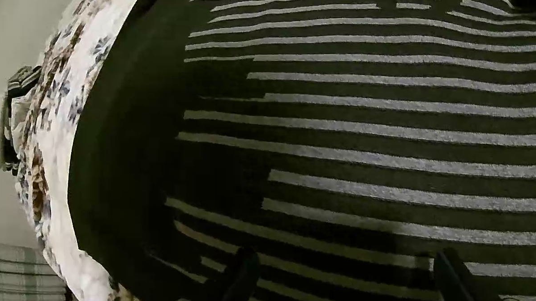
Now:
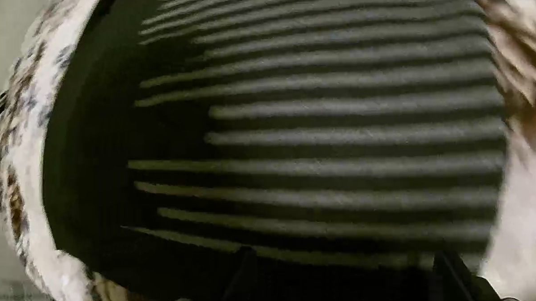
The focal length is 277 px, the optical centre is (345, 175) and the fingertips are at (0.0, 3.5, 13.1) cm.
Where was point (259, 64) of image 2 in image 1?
[313, 98]
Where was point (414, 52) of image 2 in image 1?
[482, 113]
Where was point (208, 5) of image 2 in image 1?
[261, 27]
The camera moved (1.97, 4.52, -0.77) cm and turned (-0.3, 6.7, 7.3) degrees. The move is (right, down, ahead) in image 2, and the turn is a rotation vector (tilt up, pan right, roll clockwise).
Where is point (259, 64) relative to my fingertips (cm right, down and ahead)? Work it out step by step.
Match in image 1: (313, 98)
Lens distortion: too large to triangulate
Depth ~ 17.4 cm
Right of the camera ~ -5.9 cm
Down from the camera ~ -7.7 cm
Offset = (right, down, depth) - fingertips = (-5.9, -7.7, 17.4) - (0.0, 3.5, 13.1) = (-5.9, -11.2, 4.3) cm
If I closed now, would that point be between the fingertips? no
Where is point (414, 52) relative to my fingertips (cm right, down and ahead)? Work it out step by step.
Match in image 1: (482, 113)
Lens distortion: too large to triangulate
Depth ~ 16.3 cm
Right of the camera ~ 4.5 cm
Down from the camera ~ -8.0 cm
Offset = (right, down, depth) - fingertips = (4.5, -8.0, 16.3) - (0.0, 3.5, 13.1) = (4.5, -11.5, 3.2) cm
If I closed now, would that point be between the fingertips? no
